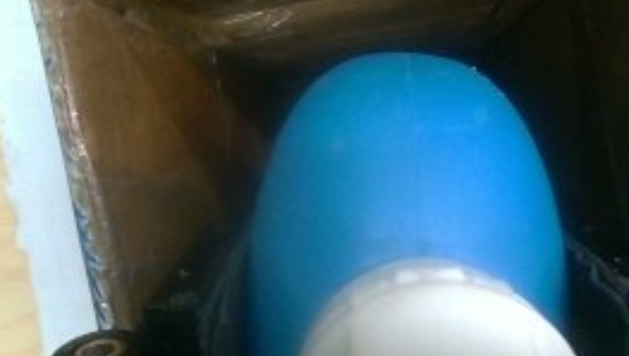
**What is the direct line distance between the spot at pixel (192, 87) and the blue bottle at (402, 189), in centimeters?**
7.3 cm

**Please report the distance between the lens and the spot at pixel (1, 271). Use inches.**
11.1 in

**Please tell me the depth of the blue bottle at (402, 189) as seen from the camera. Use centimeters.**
7.8 cm

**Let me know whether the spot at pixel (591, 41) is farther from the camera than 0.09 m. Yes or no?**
yes

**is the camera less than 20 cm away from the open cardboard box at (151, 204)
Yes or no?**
yes

